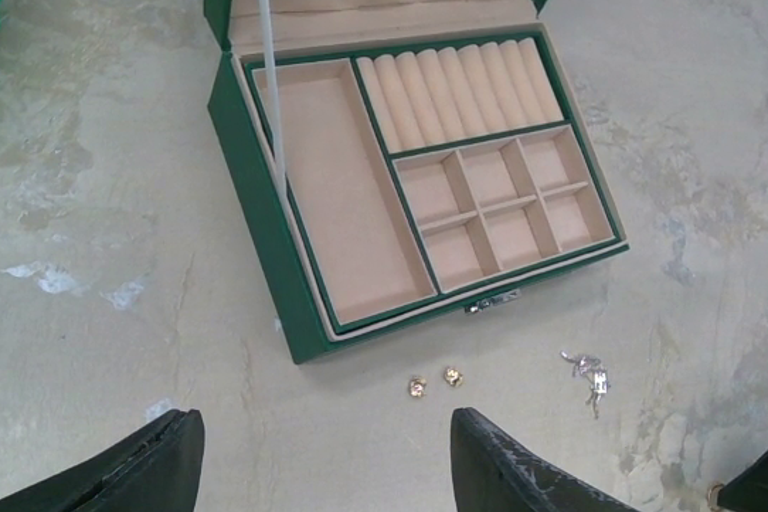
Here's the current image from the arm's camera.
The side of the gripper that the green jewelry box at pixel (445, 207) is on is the right.
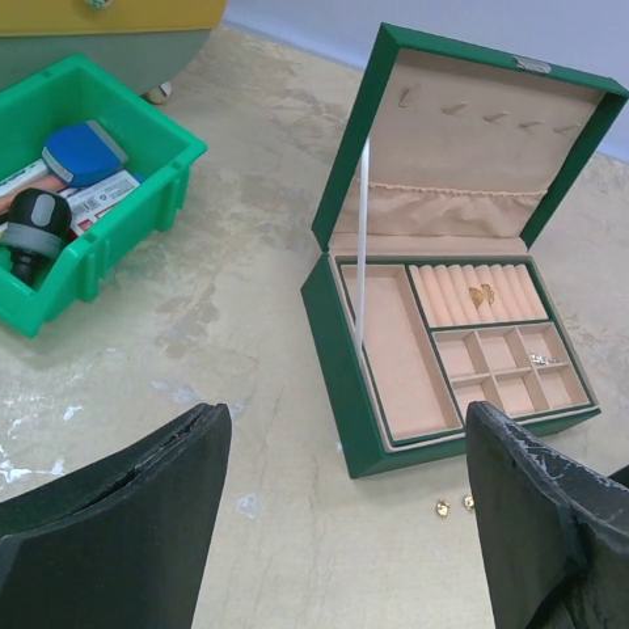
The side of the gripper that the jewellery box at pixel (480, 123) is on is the right.
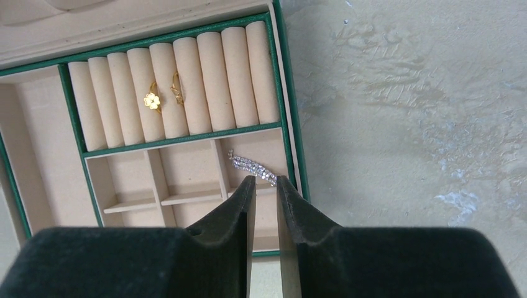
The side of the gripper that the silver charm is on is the left.
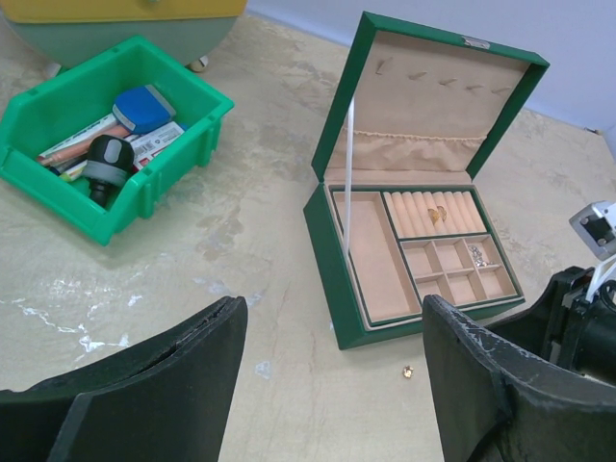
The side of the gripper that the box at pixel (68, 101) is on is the left.
